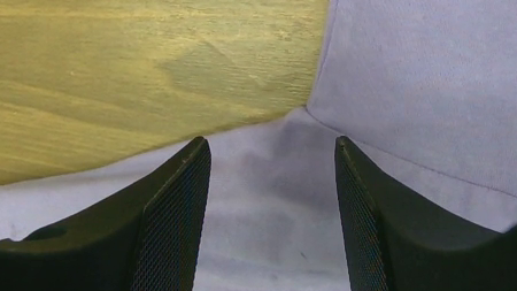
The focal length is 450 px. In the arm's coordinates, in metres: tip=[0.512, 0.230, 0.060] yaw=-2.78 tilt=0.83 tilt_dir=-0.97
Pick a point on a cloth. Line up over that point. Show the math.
Cloth: pixel (485, 67)
Where the gripper would land: (297, 128)
Offset right in the image ≈ 0.073 m
Offset up in the image ≈ 0.025 m
Image right, in the arm's axes = (cos(yaw), sin(yaw)) = (cos(-2.78), sin(-2.78)) = (-0.935, -0.354)
Image up, in the arm's axes = (-sin(yaw), cos(yaw)) = (0.354, -0.935)
Move = offset right * image right + offset up * image up = 0.073 * (-0.935, -0.354) + 0.025 * (0.354, -0.935) = (-0.059, -0.049) m
Goal = tip + move = (0.512, 0.230) + (-0.059, -0.049) = (0.453, 0.181) m
Distance to move = sqrt((-0.059)^2 + (-0.049)^2) = 0.077 m
Already lined up (within 0.02 m)? 0.077 >= 0.02, so no
